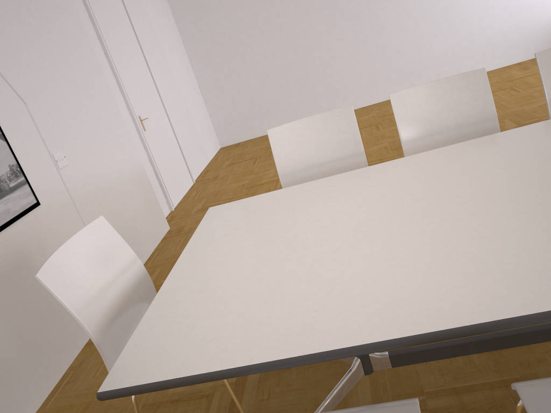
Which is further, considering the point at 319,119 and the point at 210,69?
the point at 210,69

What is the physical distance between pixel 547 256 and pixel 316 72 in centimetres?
586

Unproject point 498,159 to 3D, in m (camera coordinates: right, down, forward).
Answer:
(0.83, -0.14, 1.77)

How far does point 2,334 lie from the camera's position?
7.81ft

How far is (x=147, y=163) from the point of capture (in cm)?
474

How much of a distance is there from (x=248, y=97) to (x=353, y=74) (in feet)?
5.03

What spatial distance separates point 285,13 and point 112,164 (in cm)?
376

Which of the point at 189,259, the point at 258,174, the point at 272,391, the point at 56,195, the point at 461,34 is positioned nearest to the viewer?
the point at 189,259

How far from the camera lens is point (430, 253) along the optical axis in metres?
1.32

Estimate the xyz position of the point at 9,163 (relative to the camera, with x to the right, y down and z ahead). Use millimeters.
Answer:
(-1497, -188, 2685)

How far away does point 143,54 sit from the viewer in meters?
5.27

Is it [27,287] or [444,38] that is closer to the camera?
[27,287]

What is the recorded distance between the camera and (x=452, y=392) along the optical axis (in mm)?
1767

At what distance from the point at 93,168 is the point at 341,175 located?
2139 millimetres

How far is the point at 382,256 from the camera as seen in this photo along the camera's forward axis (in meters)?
1.39

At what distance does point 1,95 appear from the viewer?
278 centimetres

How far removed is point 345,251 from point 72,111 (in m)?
2.69

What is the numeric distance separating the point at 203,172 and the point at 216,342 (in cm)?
499

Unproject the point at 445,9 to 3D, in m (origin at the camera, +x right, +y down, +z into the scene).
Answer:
(2.22, -2.44, 6.22)

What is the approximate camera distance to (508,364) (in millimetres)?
1806

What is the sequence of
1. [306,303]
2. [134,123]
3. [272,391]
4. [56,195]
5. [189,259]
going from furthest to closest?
1. [134,123]
2. [56,195]
3. [272,391]
4. [189,259]
5. [306,303]

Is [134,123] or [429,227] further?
[134,123]

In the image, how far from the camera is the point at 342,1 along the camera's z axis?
6319 mm
